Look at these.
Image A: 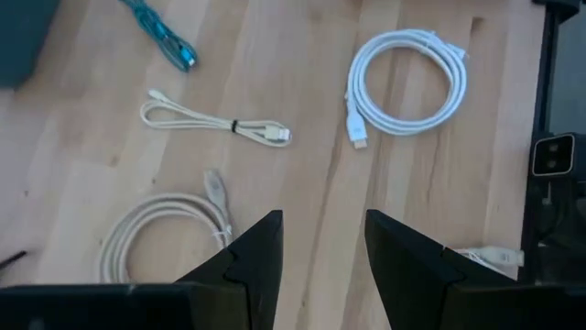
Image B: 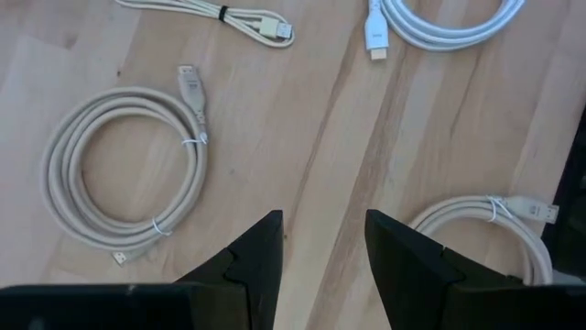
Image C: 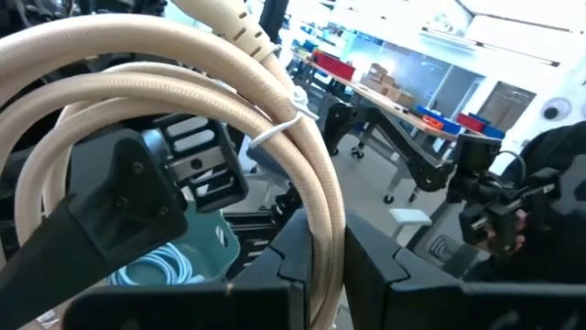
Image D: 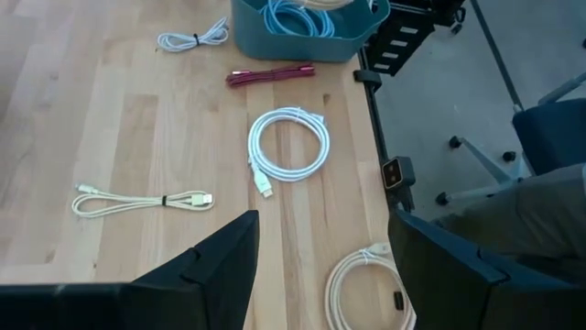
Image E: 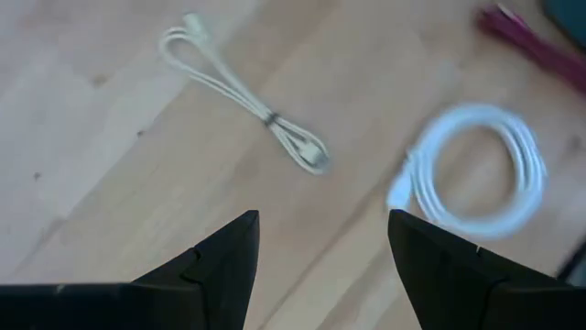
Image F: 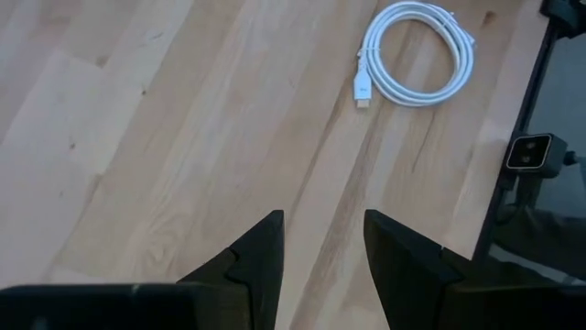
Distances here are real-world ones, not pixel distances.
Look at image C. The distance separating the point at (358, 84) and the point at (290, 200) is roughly 401.9 centimeters.
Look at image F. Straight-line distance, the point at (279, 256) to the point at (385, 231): 3.2 centimeters.
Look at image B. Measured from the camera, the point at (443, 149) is 27.4 centimeters away.
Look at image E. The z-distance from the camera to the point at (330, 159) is 27.4 centimeters.
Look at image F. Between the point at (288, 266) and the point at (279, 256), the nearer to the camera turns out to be the point at (279, 256).
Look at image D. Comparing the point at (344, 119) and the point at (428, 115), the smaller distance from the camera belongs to the point at (344, 119).
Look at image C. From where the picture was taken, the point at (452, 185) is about 53.8 centimeters away.
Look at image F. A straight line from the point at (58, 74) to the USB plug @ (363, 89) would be 31.5 centimeters long.
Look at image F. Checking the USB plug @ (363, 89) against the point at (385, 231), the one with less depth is the point at (385, 231).
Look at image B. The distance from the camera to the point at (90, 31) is 26.5 centimeters.
